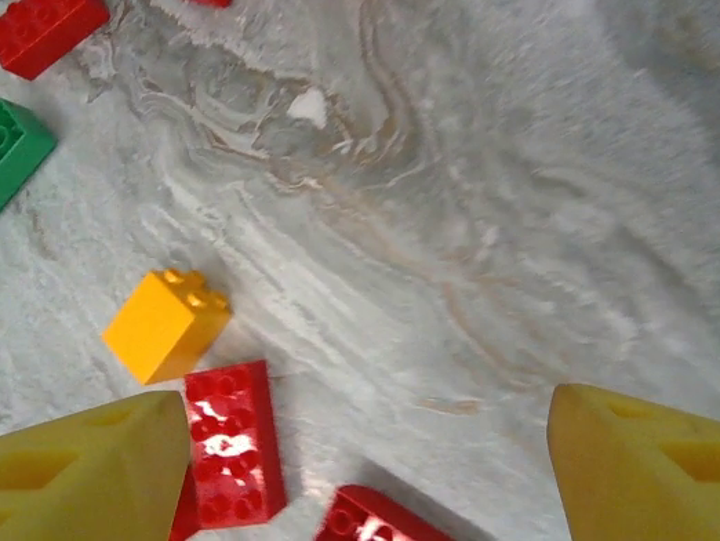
Were the photo printed and hung upside down on a wall, which of the red lego at (x=62, y=8) or the orange-yellow brick at (x=170, y=320) would be seen nearer the floor?
=> The red lego
If the red lego at (x=62, y=8) were slid right in the camera's view with the gripper held still, would the two get closer?
=> Yes
Counting pixel rows from the top of the image, which of the red lego at (x=62, y=8) or the orange-yellow brick at (x=170, y=320) has the lower row index?
=> The red lego
After a quarter turn to the left, which edge would the red lego at (x=62, y=8) be closer to, the top or bottom?
=> Bottom
